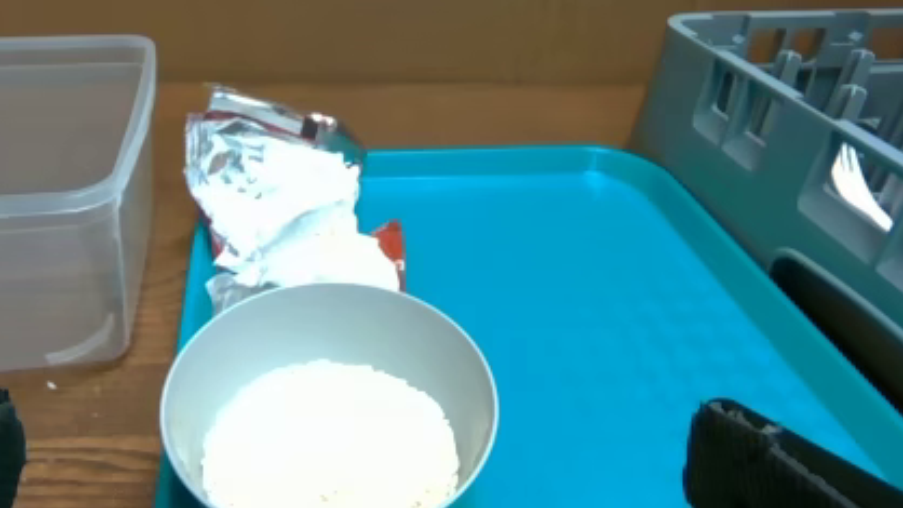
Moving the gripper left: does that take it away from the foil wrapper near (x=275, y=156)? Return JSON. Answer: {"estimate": false}
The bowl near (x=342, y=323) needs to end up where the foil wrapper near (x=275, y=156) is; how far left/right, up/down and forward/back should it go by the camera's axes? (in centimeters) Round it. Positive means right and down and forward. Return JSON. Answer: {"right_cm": -4, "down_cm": -7, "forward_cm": 9}
